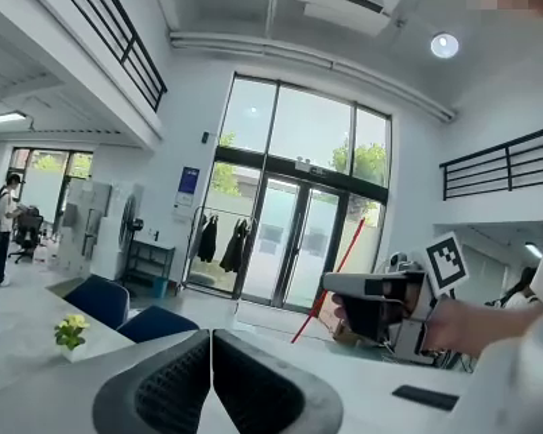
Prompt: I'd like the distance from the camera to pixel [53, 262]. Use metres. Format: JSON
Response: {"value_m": 2.56}

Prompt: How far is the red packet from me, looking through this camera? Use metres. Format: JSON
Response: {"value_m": null}

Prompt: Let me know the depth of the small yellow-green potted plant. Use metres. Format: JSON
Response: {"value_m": 0.37}

